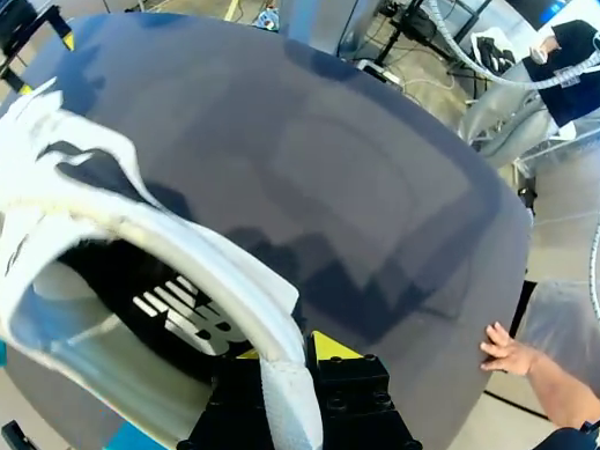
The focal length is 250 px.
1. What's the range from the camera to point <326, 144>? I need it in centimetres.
I'd say 34.3 centimetres.
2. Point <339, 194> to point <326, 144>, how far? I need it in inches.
3.1 inches or so.
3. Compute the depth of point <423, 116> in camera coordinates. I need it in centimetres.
It's roughly 38.8 centimetres from the lens.
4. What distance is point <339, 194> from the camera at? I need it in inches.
13.1 inches from the camera.
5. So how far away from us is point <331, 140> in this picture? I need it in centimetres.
34.5 centimetres, roughly.
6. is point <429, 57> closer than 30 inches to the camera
no
